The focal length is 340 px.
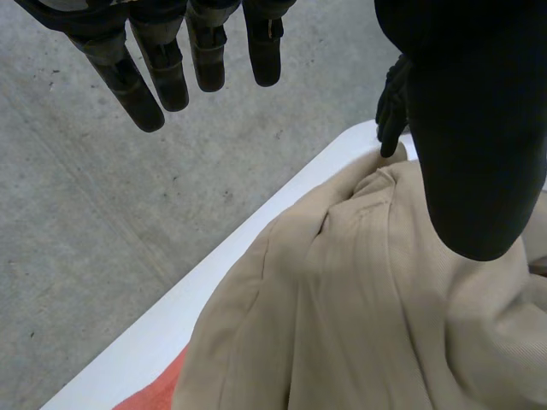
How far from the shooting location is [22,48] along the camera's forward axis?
536 mm

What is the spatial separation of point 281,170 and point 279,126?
4.28 inches

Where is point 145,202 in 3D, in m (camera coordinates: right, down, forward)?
(-0.247, -0.010, 0.642)

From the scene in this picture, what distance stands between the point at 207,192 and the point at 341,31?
0.644 m

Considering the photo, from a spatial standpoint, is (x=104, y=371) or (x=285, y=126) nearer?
(x=104, y=371)

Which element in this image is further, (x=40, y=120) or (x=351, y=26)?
(x=351, y=26)

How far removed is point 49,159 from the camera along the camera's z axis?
553 mm

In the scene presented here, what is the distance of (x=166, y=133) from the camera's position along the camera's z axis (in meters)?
0.669

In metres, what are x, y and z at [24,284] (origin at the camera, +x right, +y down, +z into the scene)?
(-0.398, 0.122, 0.529)

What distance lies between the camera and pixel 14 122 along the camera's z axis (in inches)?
20.73

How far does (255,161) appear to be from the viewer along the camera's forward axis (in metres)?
0.792

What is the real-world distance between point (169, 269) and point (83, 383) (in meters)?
0.230

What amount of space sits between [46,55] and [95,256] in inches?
13.69

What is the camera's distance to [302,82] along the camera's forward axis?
0.882 m

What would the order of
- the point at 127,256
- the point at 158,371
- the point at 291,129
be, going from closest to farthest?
the point at 158,371 < the point at 127,256 < the point at 291,129

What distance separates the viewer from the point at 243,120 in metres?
0.773

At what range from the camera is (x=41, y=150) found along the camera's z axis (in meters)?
0.546

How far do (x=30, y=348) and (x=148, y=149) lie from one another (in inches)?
15.22

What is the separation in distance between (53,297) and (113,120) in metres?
0.324

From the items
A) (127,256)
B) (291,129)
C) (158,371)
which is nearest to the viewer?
(158,371)

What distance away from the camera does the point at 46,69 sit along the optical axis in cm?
55.4

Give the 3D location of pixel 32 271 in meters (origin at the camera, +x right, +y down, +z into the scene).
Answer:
(-0.390, 0.102, 0.536)

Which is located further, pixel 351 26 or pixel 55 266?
pixel 351 26
